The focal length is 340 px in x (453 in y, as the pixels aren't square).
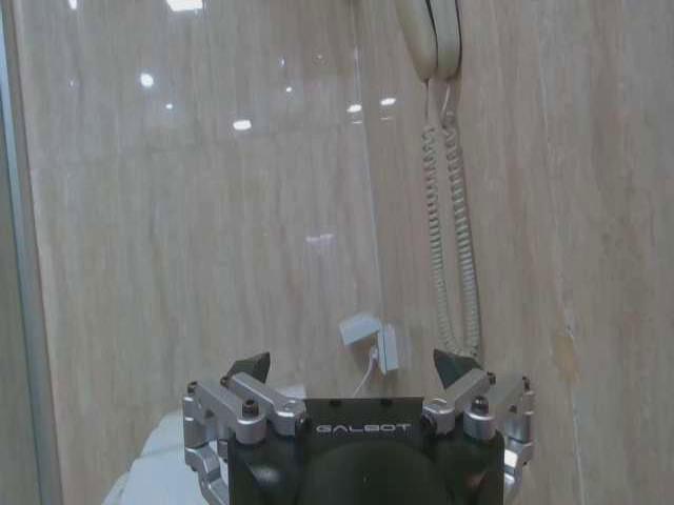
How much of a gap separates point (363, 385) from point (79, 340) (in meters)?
0.817

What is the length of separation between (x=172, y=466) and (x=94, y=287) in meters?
0.528

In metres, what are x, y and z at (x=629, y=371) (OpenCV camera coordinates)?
(0.195, 0.057, 0.227)

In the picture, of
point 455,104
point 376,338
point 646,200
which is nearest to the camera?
point 646,200

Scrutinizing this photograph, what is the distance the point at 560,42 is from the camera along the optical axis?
0.261 metres

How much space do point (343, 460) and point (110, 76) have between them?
1.166 m

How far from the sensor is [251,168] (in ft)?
3.249

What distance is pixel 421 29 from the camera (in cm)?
42.3

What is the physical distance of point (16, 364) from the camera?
91.0 cm

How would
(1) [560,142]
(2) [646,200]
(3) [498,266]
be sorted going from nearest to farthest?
(2) [646,200], (1) [560,142], (3) [498,266]

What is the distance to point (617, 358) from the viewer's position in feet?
0.768

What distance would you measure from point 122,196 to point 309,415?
3.422ft

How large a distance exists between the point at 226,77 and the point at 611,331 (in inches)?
39.86

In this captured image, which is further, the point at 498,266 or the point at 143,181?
the point at 143,181

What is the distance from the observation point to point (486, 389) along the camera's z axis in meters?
0.146

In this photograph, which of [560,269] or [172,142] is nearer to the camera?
[560,269]

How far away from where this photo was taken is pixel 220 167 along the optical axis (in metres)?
0.983

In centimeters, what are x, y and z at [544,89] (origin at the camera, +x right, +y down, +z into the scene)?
(17.1, -10.5, 28.1)

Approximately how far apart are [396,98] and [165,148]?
674mm

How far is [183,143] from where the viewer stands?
0.976m

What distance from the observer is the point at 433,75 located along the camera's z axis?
41.9 cm

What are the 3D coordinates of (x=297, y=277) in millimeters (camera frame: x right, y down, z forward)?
(-122, 41, 1005)

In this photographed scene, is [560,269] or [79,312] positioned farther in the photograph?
[79,312]
